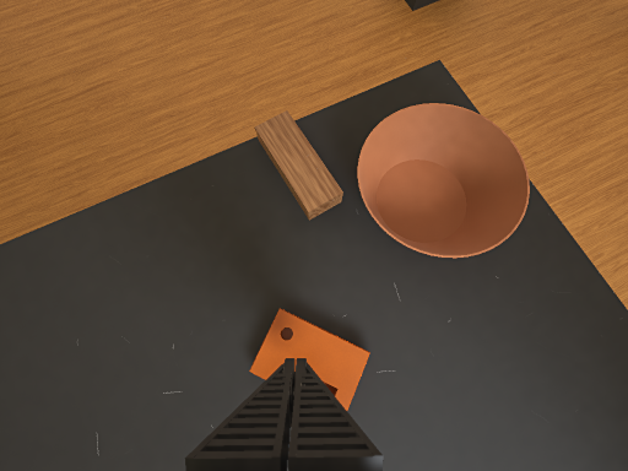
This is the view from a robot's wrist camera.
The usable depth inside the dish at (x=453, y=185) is 4 centimeters.
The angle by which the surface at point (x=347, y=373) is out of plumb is 90 degrees.
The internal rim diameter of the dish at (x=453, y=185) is 10 centimeters.
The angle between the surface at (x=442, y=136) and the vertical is 25 degrees.
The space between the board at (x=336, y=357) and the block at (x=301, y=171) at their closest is 7 centimeters.
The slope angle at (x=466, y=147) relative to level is 65 degrees.
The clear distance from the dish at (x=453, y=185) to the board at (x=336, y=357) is 7 centimeters.
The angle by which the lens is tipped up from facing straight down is 16 degrees.
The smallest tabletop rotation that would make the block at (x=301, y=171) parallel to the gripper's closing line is 59 degrees.
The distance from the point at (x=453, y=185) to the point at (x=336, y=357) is 15 centimeters.
